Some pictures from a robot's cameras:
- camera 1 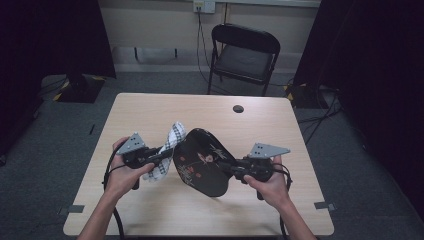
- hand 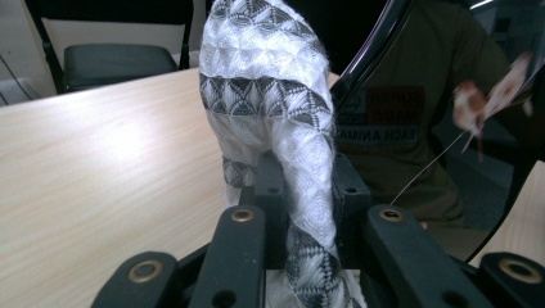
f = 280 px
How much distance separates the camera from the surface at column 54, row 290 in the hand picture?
~19.1 cm

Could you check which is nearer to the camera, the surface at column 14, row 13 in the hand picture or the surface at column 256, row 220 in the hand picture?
the surface at column 256, row 220 in the hand picture

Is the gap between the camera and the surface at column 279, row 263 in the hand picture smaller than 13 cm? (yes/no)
yes

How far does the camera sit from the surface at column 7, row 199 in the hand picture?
~24.3 cm

